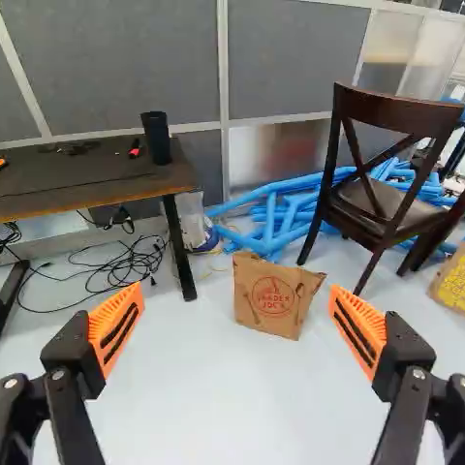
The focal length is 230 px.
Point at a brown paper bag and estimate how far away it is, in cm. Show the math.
Pixel: (271, 303)
Edges: (233, 285), (309, 307)
Size in the image = √((309 − 233)² + (307 − 285)²) = 79 px
Real size ≈ 32.4 cm
Distance from the camera = focal length × real size ÷ size in the image = 230 × 32.4 ÷ 79 = 94.3 cm
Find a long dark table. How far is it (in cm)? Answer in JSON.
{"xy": [45, 185], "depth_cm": 74.3}
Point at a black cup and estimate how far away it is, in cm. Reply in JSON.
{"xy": [157, 139], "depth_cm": 80.5}
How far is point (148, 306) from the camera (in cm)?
113.1
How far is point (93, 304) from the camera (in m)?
1.138
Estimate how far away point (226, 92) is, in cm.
117.3
